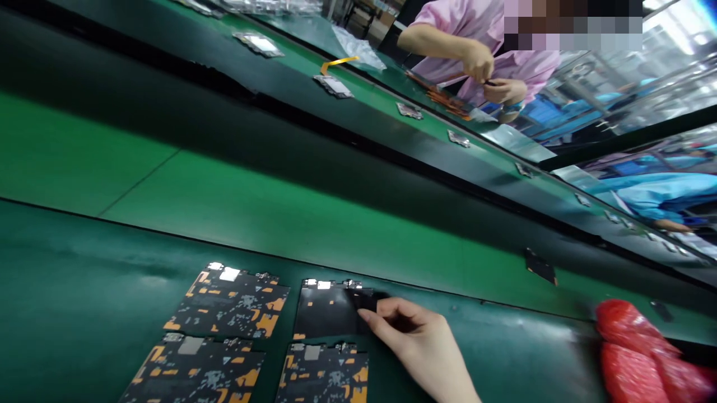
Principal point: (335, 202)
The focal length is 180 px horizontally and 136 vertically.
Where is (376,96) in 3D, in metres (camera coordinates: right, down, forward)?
(0.111, -0.385, 0.487)

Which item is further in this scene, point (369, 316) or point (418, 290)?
point (418, 290)

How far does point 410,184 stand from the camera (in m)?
0.381

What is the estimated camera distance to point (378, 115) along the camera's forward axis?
458mm

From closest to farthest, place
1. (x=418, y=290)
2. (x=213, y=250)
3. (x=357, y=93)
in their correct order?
(x=213, y=250) < (x=418, y=290) < (x=357, y=93)

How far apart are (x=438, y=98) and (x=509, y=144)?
386 millimetres

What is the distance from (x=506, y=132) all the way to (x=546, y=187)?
0.358 meters

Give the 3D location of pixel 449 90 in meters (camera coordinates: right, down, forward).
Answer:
(0.487, -0.639, 0.760)

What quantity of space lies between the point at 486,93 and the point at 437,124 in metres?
0.262

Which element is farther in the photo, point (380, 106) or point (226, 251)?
point (380, 106)

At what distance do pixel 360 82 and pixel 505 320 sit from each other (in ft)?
2.456

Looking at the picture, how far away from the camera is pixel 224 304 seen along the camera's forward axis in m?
0.176

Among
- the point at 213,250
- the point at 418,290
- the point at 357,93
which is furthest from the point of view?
the point at 357,93

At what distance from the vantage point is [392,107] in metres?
0.499

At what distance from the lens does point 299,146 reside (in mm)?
305

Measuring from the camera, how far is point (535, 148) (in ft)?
2.637

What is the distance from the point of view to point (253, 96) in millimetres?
315

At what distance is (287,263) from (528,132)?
3.830 metres

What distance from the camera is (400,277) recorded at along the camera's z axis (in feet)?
0.881

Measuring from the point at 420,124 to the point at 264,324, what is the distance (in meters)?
0.655

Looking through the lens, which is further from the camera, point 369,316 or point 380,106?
point 380,106

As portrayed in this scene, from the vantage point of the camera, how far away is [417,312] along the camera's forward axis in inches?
7.58

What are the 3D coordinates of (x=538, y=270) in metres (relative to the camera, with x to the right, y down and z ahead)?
(0.467, 0.207, 0.410)
